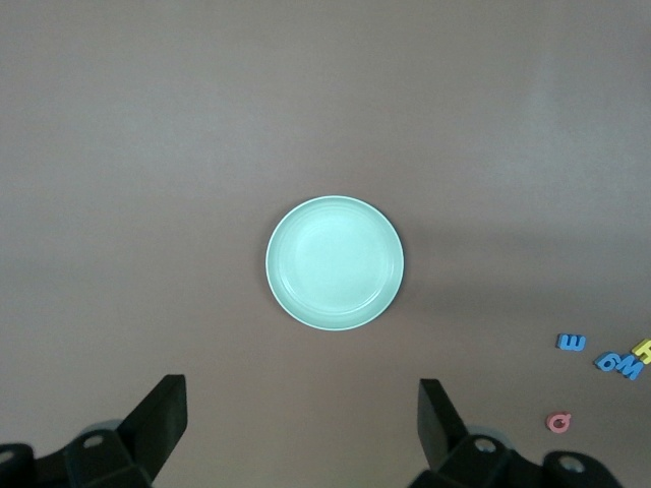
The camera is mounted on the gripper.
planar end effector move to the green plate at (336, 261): 0.02 m right; 0.00 m up.
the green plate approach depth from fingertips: 0.43 m.
